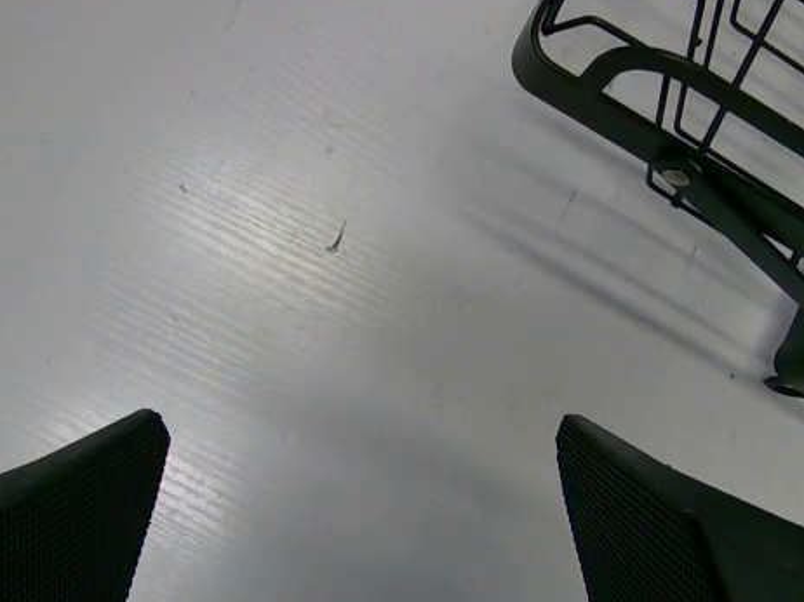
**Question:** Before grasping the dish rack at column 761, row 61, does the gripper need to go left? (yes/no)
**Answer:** No.

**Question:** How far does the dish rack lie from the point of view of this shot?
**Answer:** About 12.6 inches.

